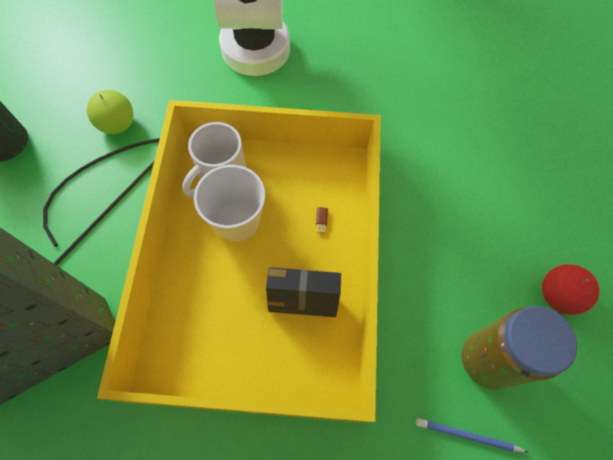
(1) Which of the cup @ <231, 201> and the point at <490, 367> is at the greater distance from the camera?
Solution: The cup @ <231, 201>
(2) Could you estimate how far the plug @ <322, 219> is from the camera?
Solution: 65.6 cm
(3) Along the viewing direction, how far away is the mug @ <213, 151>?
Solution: 69.3 cm
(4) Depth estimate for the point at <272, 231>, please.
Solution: 65.8 cm
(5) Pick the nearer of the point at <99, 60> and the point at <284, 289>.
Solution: The point at <284, 289>
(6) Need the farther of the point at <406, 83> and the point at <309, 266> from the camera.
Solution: The point at <406, 83>
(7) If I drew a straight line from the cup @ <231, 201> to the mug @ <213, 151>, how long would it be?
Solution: 8.6 cm
